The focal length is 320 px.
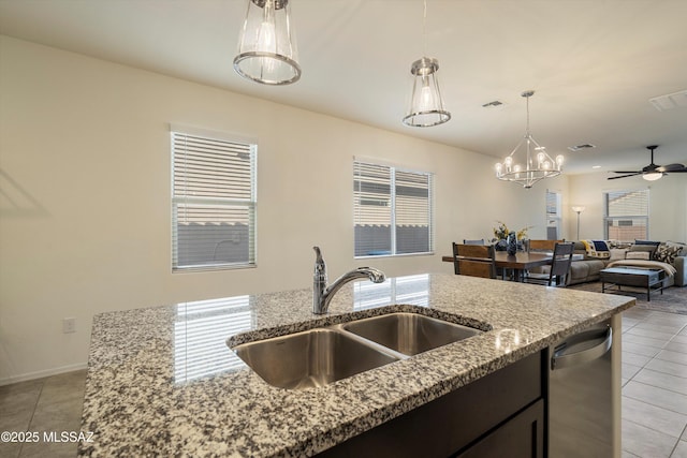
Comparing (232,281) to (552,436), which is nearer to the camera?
(552,436)

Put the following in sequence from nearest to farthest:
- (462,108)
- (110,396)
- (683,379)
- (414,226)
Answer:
(110,396) → (683,379) → (462,108) → (414,226)

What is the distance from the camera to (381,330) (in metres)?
1.27

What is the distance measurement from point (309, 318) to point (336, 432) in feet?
2.11

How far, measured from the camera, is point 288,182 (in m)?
3.74

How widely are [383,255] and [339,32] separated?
9.90 feet

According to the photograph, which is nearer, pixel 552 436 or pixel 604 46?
pixel 552 436

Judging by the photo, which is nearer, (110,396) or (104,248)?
(110,396)

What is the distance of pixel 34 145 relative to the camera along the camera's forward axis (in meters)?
2.51

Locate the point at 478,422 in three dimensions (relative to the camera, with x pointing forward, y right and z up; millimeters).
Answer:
(795, 338, -484)

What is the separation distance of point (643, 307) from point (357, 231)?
4.29 metres

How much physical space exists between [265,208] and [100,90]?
1.77 m

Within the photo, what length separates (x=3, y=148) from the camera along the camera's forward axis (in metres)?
2.42

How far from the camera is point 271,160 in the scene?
143 inches

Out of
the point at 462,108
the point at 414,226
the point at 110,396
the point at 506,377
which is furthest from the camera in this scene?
the point at 414,226

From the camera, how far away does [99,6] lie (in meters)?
2.08

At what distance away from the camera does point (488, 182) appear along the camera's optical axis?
6.37m

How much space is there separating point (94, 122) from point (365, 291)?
2789 millimetres

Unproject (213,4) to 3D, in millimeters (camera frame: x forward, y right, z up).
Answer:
(2064, -849, 1460)

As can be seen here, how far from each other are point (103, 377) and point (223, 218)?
282 cm

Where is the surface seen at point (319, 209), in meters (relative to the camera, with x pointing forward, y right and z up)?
(3.99, -0.30, 0.24)

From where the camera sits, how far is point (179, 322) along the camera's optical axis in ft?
3.53

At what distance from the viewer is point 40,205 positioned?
2531 mm
